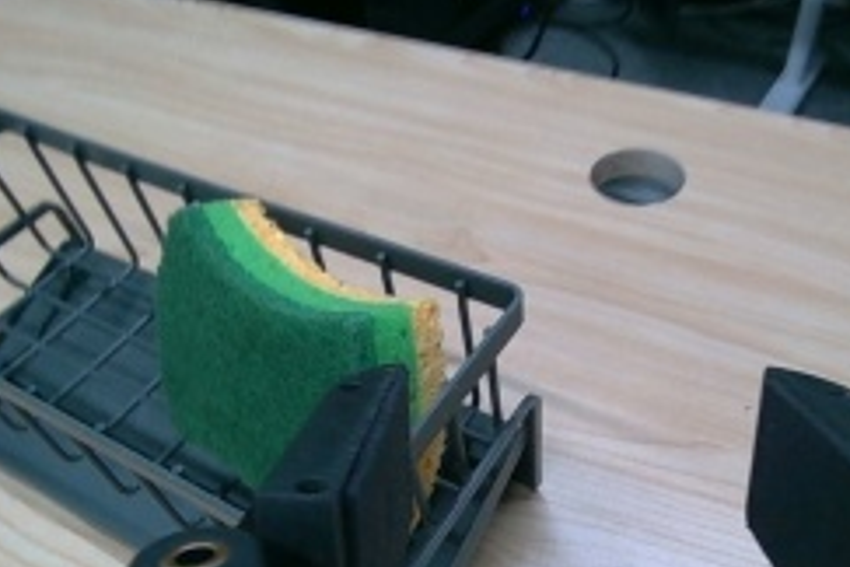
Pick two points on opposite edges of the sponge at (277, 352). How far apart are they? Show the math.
True size: about 6.2 cm
Opposite edges: (219, 455), (324, 270)
Apparent size = sqrt((324 - 219)^2 + (455 - 270)^2) = 213 px
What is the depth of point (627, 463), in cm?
29.3
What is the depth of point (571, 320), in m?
0.342
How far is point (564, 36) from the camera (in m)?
1.816
